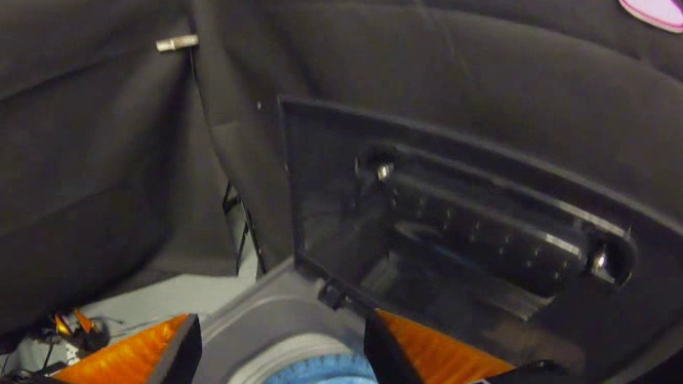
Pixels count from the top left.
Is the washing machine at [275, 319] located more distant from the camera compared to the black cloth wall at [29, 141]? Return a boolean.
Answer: False
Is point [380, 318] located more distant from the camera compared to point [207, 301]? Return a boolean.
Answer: False
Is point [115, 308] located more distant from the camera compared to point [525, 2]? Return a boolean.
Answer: True
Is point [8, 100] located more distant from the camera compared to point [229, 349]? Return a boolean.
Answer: True
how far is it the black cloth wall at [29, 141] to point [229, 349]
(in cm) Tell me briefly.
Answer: Estimated: 73.0 centimetres.
